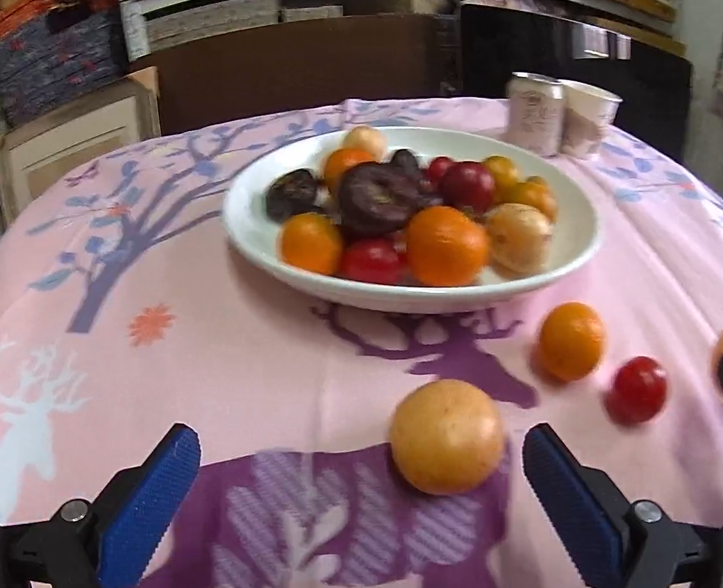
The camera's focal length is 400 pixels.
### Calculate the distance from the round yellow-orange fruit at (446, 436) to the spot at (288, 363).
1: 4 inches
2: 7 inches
1

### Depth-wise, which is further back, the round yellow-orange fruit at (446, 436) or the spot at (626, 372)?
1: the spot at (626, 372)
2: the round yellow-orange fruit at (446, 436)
1

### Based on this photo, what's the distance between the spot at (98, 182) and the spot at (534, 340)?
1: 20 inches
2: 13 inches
1

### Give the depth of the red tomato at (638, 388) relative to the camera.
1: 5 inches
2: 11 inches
1

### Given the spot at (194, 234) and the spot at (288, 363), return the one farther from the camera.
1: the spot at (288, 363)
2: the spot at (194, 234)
2

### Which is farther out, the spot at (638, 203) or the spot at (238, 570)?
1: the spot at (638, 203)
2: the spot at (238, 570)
1

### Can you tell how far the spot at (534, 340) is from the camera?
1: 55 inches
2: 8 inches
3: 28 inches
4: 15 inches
2

